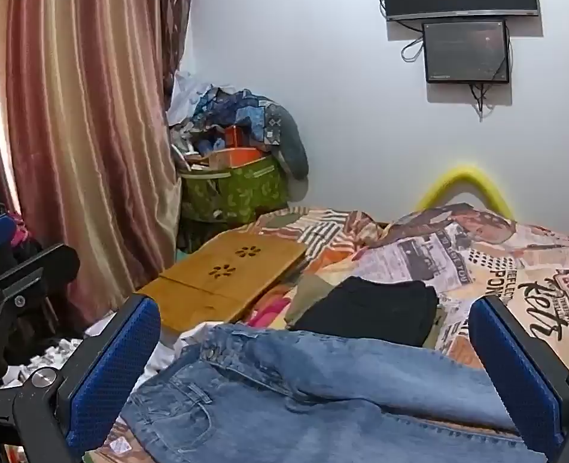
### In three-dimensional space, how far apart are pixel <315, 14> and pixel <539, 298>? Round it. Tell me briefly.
Roughly 6 ft.

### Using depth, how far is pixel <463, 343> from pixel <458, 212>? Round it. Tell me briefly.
Around 2 ft, point to point.

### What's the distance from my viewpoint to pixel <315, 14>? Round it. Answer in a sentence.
It's 6 ft away.

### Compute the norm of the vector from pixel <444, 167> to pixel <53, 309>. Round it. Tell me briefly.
Looks like 7 ft.

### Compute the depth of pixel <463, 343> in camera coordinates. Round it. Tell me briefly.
Depth: 2 ft.

